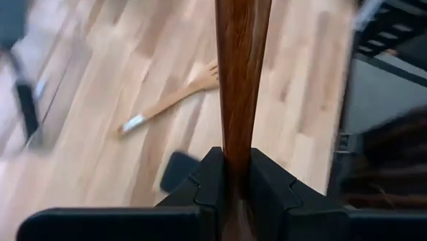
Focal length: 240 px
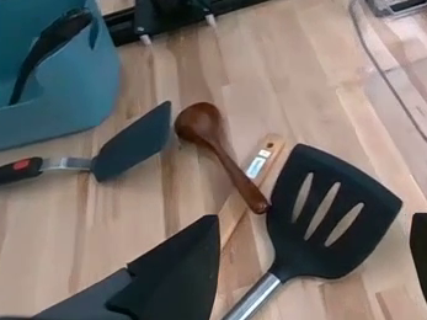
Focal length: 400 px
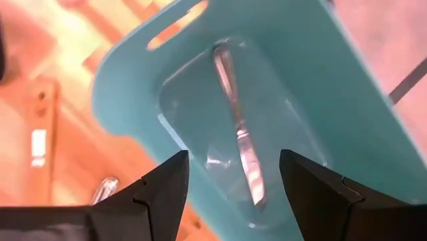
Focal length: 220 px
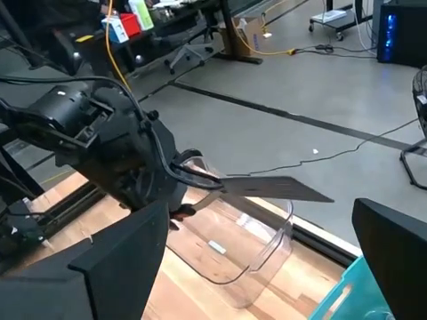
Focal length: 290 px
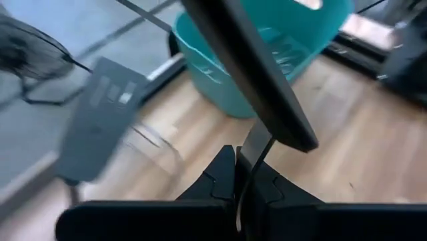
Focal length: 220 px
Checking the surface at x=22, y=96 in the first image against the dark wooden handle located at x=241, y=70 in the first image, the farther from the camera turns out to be the surface at x=22, y=96 in the first image.
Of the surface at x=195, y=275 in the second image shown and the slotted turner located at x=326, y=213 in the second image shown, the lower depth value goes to the surface at x=195, y=275 in the second image shown.
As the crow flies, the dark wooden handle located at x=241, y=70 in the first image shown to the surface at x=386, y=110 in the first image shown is one hundred eighty-six centimetres.
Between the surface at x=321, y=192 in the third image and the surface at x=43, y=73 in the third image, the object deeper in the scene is the surface at x=43, y=73 in the third image.
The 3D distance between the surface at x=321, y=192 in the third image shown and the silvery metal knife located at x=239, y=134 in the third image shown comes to twenty-one centimetres.
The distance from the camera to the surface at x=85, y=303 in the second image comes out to six centimetres.
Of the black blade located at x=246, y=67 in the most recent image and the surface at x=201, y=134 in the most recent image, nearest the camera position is the black blade located at x=246, y=67 in the most recent image.
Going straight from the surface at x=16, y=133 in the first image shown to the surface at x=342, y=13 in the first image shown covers eighty centimetres.
